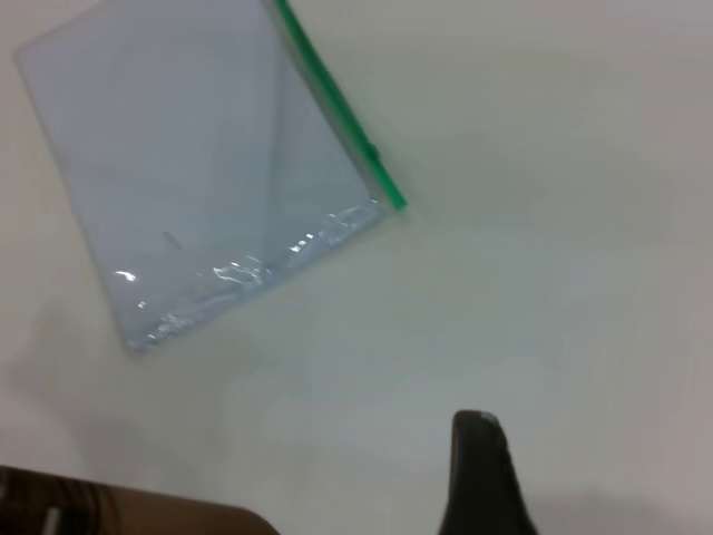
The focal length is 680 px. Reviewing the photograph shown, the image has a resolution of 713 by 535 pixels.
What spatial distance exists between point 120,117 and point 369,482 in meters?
0.352

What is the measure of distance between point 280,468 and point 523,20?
383 millimetres

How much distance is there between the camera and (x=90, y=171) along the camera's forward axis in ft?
1.813

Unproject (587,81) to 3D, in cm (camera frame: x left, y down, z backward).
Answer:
(-17.6, -14.3, -50.9)

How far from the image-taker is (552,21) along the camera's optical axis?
528 millimetres

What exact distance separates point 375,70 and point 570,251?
207 mm

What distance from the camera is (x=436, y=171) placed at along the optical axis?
1.663 feet

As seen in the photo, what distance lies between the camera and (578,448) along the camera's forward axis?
437mm

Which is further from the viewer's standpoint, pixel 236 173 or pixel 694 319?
pixel 236 173

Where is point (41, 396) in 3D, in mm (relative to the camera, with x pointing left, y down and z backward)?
(228, 91, -505)

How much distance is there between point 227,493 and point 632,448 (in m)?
0.266

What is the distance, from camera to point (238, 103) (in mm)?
549

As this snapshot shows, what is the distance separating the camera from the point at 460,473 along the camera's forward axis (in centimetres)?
10.2

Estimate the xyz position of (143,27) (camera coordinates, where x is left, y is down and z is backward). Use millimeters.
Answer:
(177, -211, -585)

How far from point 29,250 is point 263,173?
0.196m

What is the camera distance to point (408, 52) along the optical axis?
0.539m

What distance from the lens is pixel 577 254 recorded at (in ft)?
1.550

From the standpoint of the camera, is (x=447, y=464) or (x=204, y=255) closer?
(x=447, y=464)

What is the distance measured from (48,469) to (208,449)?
0.390ft

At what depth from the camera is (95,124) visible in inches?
22.21
